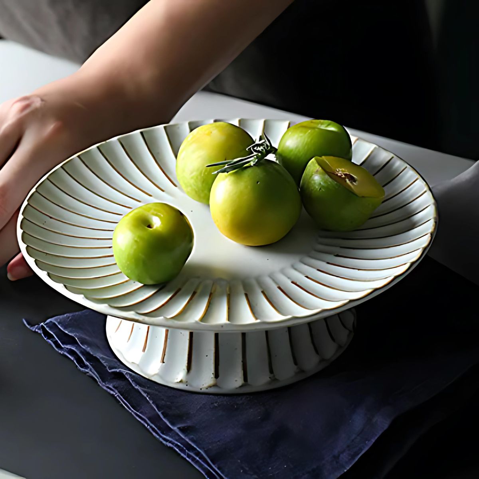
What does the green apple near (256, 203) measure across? My estimate is 5.3 centimetres.
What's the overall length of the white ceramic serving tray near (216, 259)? 24.7 centimetres end to end.
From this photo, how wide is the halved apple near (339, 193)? I'd put it at 4.9 centimetres.
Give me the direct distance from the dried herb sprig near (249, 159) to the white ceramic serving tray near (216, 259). They're about 6.3 centimetres apart.
